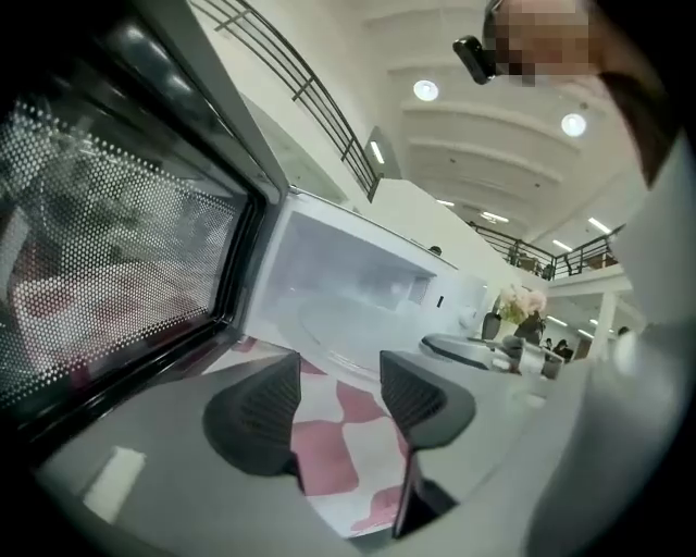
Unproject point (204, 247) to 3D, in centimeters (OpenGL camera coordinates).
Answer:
(-12.5, 2.8, -12.1)

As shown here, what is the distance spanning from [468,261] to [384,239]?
3.553 m

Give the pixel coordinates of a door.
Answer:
(120, 250)

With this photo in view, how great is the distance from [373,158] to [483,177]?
144.18 inches

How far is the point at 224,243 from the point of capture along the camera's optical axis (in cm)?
14.7

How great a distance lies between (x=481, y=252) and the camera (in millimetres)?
2766

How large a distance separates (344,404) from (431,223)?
3.763 meters

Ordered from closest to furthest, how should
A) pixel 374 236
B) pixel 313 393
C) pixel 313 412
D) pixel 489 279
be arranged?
pixel 313 412
pixel 313 393
pixel 374 236
pixel 489 279

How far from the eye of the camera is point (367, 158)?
11.171 ft

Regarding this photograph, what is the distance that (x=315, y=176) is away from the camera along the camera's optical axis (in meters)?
2.901

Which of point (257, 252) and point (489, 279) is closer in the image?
point (257, 252)

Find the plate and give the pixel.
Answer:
[348, 332]

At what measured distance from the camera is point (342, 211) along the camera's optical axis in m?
0.230

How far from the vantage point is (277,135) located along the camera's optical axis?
1.881 m

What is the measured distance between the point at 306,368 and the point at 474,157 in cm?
636.0

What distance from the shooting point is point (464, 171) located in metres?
4.085

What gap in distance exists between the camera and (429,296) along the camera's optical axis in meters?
0.303

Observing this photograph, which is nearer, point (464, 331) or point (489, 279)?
point (464, 331)

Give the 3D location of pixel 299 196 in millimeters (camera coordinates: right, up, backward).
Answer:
(-63, 117, -215)
